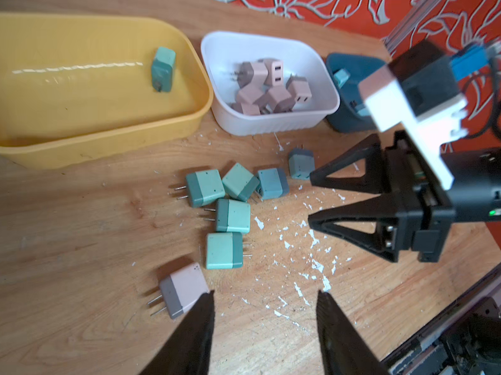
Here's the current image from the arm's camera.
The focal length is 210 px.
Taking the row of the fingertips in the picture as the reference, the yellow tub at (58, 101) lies above it.
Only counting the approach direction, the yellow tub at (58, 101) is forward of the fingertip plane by 8.9 inches.
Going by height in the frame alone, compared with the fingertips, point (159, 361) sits lower.
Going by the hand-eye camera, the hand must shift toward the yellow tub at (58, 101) up.
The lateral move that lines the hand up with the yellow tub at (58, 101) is 10.4 inches to the left.
